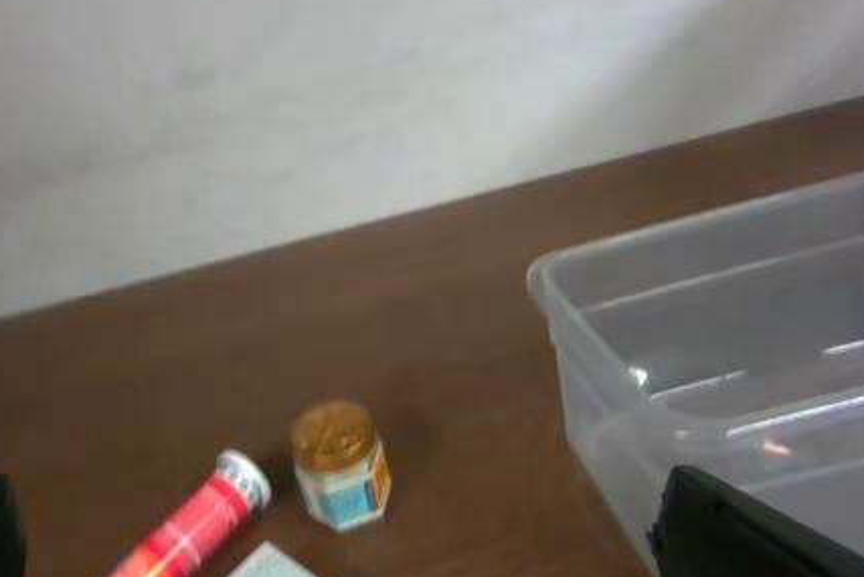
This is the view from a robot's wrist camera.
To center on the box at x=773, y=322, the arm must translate right.
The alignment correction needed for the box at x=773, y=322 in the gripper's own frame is 21.9 centimeters right and 9.8 centimeters down.
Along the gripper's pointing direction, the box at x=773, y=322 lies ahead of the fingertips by 21.9 centimeters.
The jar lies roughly 20.8 centimeters from the fingertips.
